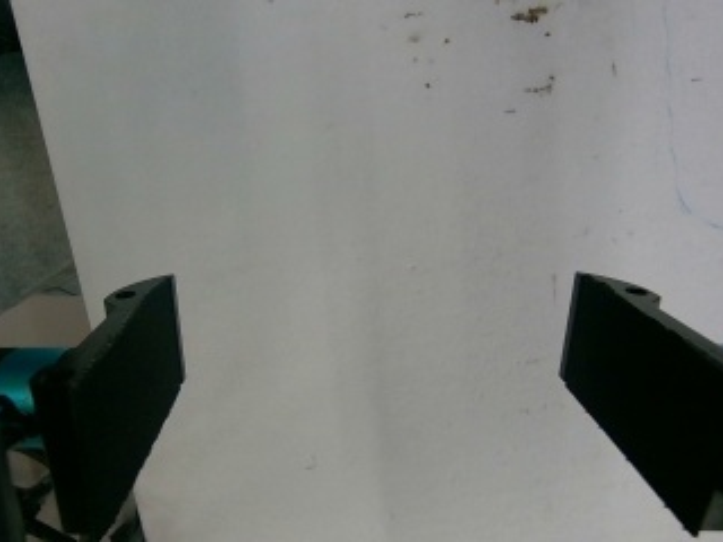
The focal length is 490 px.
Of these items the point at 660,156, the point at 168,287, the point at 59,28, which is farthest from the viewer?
the point at 660,156

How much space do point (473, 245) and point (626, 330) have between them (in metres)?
0.159

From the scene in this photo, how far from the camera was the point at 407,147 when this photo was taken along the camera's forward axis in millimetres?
235

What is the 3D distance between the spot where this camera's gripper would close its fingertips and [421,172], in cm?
13.9

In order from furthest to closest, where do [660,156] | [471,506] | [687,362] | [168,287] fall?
[471,506], [660,156], [168,287], [687,362]

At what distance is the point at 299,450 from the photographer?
0.856 feet

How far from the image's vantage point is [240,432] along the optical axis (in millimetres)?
257

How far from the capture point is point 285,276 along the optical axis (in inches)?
9.59

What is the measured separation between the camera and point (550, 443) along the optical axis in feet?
0.879

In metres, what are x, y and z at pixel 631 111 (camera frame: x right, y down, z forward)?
(0.125, -0.074, 0.238)

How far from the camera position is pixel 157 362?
88mm

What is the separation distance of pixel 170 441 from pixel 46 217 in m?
0.172

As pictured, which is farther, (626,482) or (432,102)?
(626,482)

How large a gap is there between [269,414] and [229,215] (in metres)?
0.106

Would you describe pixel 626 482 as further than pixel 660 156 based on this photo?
Yes

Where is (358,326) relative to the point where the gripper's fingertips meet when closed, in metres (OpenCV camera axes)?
(-0.001, 0.022, 0.137)

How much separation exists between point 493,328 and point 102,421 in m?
0.214

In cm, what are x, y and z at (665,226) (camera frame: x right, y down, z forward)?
(14.6, -2.1, 24.9)

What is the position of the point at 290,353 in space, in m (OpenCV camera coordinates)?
(-0.037, 0.043, 0.251)

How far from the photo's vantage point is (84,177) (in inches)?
9.01

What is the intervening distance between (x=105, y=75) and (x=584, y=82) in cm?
22.3

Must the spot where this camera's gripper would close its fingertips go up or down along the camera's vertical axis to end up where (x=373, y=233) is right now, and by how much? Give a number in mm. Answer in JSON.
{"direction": "up", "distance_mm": 25}

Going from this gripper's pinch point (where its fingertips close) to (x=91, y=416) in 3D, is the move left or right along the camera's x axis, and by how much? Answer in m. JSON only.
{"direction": "left", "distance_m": 0.036}

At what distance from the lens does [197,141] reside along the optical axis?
229mm

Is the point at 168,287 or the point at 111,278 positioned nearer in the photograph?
the point at 168,287

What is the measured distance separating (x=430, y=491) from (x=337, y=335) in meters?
0.101

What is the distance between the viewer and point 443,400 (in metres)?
0.260
